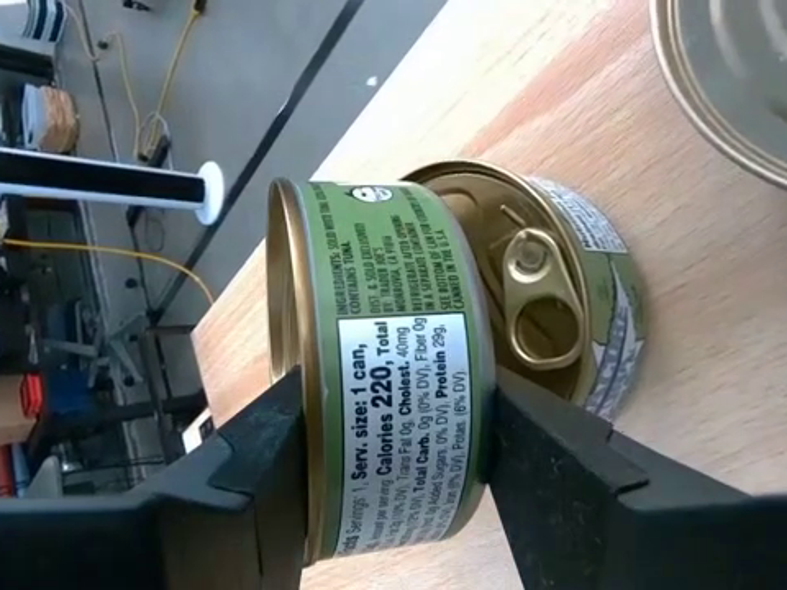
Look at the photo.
wrist image vertical delta from the tool axis to the green-labelled can at (376, 300): 0.9in up
vertical end effector jog to the top tin at (763, 59) in wrist frame: 2.4in up
the top tin at (763, 59) lateral offset from the jaws: 2.1in to the right
the green-labelled can at (376, 300) left-right offset from the jaws: 0.3in to the left
